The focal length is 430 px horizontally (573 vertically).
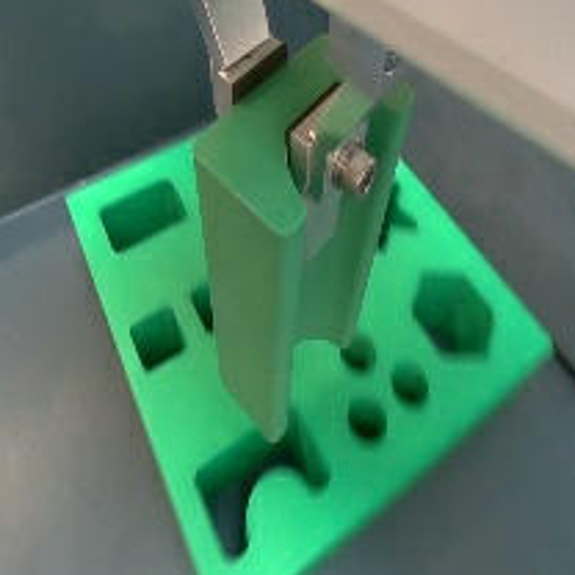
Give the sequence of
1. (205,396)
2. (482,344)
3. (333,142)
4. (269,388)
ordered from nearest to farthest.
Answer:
1. (333,142)
2. (269,388)
3. (205,396)
4. (482,344)

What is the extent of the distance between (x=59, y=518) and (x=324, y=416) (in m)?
0.16

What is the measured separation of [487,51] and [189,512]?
186 millimetres

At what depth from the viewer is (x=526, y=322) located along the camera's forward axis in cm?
27.5

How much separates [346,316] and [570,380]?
222mm

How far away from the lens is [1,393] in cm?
26.4

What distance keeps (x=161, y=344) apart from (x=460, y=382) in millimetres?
178

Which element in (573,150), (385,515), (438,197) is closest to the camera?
(573,150)

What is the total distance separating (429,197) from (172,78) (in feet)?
0.74

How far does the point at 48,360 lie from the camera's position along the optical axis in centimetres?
27.9

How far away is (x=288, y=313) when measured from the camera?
129 mm

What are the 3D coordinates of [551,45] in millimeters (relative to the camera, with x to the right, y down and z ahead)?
(37, -25, 64)

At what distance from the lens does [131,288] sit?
9.99 inches

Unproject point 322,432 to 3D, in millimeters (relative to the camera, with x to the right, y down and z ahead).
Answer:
(18, 57, 227)

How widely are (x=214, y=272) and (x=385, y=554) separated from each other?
18.1 centimetres

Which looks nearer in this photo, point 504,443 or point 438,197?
point 504,443

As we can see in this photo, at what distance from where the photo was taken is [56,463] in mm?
249

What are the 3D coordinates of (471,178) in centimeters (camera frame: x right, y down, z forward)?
(14.7, -6.6, 35.9)

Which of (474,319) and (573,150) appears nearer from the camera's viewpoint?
(573,150)

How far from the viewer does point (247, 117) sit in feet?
0.40

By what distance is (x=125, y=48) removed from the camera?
1.107 feet

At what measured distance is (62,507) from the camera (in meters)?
0.24

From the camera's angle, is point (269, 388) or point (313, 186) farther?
point (269, 388)
